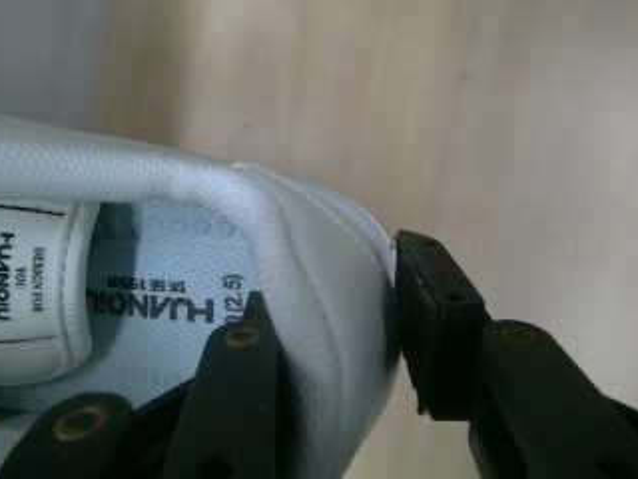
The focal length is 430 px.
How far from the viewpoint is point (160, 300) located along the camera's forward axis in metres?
0.116

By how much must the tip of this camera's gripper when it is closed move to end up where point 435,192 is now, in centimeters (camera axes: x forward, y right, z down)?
(7.4, 4.2, -2.8)

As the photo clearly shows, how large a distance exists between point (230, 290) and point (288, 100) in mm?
104

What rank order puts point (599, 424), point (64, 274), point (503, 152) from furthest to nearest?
1. point (503, 152)
2. point (64, 274)
3. point (599, 424)

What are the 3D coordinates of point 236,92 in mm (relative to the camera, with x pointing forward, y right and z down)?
(190, -36, -64)

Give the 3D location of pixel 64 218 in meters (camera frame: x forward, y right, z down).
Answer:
(0.101, -0.060, -0.005)

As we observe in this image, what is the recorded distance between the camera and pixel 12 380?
10.7cm

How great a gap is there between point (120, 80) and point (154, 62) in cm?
1.7

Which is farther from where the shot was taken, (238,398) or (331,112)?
(331,112)

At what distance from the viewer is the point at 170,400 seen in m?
0.067

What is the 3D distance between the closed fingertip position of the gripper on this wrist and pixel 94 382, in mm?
78

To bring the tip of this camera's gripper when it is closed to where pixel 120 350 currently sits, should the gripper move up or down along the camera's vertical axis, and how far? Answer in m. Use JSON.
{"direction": "down", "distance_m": 0.023}

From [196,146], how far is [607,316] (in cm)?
19.5

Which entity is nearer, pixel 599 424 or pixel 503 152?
pixel 599 424

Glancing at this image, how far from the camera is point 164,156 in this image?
0.085m

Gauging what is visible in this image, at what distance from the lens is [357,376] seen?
0.247ft

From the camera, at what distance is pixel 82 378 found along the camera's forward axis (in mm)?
119

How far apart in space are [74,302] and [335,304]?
64mm

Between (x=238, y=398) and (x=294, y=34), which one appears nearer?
(x=238, y=398)

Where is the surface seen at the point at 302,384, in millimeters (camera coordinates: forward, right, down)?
(70, -3, 24)

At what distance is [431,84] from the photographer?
7.30 inches

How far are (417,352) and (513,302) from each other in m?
0.125

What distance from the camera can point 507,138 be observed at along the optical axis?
0.185 m

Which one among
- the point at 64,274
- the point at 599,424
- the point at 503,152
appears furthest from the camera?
the point at 503,152

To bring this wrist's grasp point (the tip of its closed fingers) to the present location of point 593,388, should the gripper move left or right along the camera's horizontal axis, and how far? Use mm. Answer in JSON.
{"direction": "right", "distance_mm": 29}

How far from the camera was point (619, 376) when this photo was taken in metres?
0.189

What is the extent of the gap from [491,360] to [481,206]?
132 millimetres
